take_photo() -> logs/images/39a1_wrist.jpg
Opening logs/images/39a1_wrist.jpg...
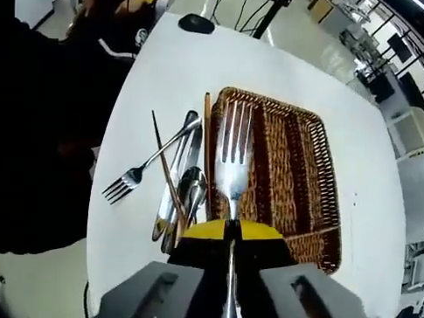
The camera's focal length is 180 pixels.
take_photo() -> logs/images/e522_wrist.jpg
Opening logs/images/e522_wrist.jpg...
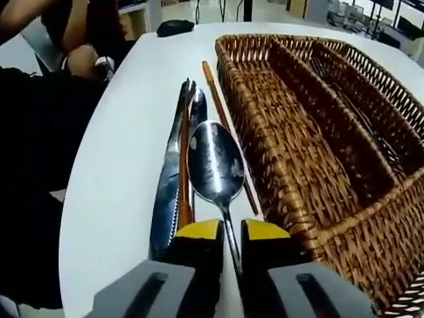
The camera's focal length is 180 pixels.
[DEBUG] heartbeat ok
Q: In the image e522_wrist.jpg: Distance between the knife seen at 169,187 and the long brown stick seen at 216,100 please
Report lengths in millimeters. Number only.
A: 114
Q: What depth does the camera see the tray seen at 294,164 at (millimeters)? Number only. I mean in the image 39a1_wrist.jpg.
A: 337
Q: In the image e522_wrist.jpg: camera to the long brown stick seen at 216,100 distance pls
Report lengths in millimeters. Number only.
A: 203
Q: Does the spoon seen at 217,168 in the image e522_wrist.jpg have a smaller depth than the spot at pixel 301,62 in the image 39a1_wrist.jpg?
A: Yes
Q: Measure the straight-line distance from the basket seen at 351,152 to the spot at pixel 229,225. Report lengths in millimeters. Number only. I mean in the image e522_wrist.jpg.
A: 114
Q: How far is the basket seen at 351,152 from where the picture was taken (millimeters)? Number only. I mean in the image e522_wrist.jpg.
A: 122
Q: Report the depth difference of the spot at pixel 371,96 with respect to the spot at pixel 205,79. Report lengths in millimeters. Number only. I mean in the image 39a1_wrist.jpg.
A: 2415
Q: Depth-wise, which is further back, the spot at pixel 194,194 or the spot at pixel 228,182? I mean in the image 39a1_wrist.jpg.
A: spot at pixel 194,194
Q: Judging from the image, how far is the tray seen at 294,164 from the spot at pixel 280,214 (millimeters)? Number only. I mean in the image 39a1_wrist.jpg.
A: 102
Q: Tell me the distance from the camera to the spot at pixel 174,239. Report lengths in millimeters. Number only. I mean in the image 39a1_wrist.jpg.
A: 250
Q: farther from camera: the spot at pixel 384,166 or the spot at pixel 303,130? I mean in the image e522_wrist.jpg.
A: spot at pixel 303,130
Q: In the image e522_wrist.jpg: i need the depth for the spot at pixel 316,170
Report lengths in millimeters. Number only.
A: 135
